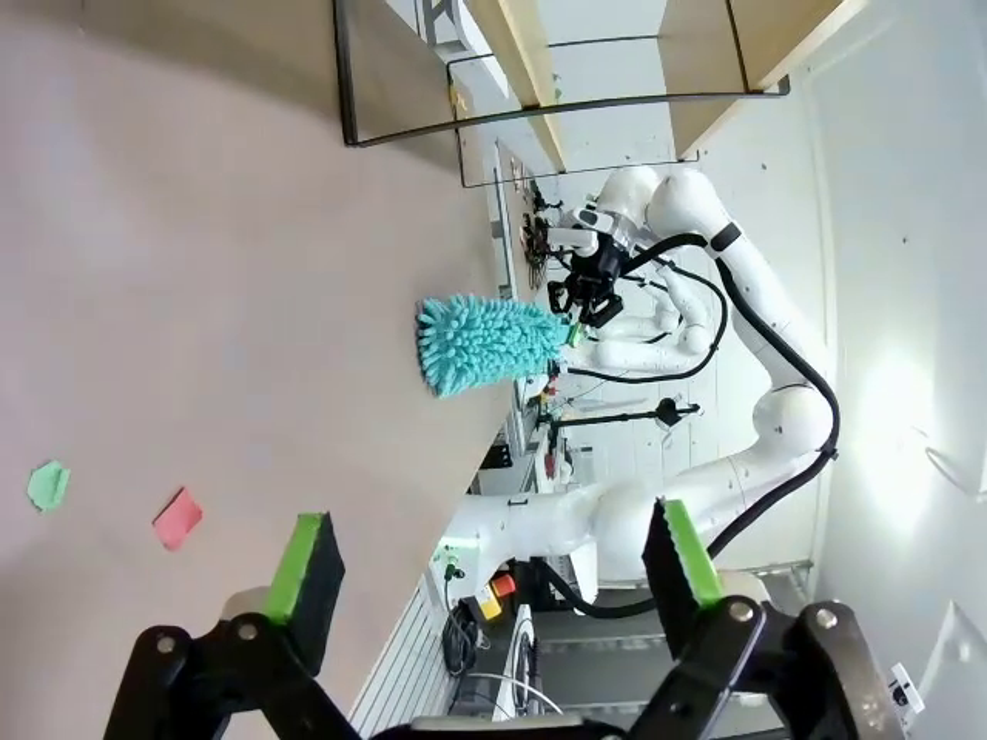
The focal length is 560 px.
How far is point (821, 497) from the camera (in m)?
3.66
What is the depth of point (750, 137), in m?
3.18
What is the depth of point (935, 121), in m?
2.02
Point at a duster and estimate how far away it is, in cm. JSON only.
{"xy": [486, 343], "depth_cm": 62.0}
